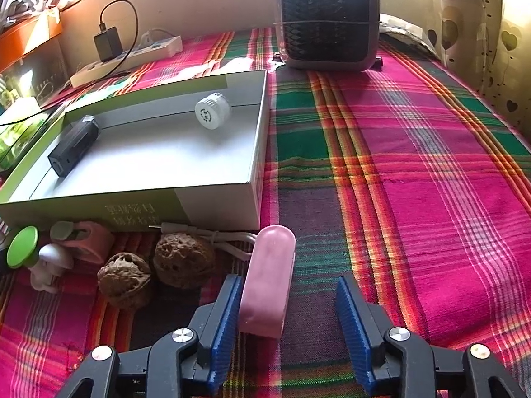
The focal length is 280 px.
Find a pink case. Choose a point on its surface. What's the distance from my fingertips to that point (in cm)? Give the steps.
Where the fingertips would meet: pixel (289, 288), depth ≈ 12.9 cm
Pink case: pixel (262, 309), depth ≈ 10.2 cm
Forward = object depth - fingertip depth = 10.2 - 12.9 = -2.7 cm
Right of the fingertips ≈ -1.0 cm
Down from the fingertips ≈ 0.1 cm
Straight-line distance = sqrt(forward^2 + right^2 + down^2) = sqrt((-2.7)^2 + (-1.0)^2 + 0.1^2) = 2.9 cm
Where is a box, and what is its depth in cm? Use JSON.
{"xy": [154, 166], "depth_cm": 19.4}
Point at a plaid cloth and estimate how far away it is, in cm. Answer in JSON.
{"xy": [396, 180], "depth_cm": 17.1}
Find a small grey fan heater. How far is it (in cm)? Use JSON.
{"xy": [328, 28], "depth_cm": 24.8}
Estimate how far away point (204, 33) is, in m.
0.498
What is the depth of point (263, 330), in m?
0.102
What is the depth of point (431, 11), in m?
0.355
